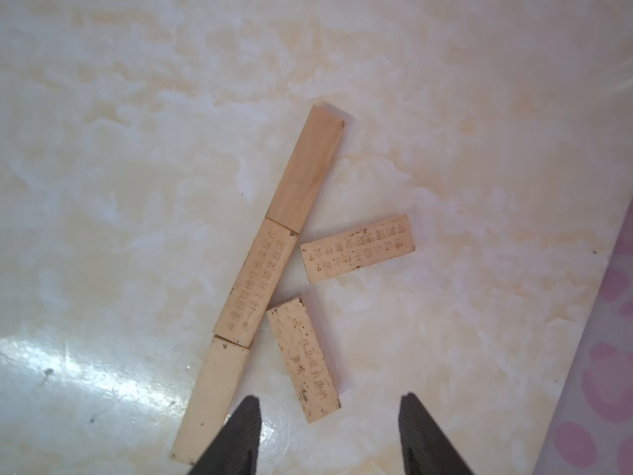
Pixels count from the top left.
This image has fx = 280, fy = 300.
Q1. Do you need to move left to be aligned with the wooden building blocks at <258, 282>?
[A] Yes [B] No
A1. A

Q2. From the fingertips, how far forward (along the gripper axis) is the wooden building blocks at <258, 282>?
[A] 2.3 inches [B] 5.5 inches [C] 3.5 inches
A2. C

